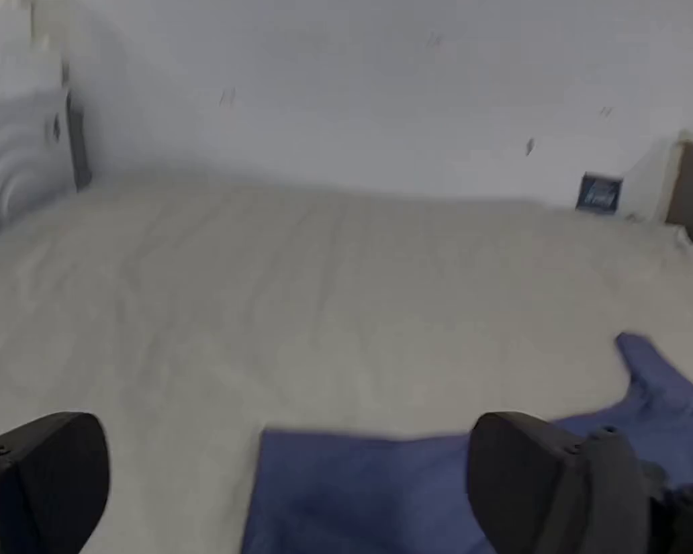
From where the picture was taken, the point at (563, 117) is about 1028 mm away.
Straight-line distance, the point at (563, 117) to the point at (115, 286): 1293 mm.
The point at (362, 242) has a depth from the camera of 789 mm.
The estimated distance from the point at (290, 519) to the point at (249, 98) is 1133 mm.
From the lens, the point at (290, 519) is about 299 mm away.
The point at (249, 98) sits 1079 mm from the camera.
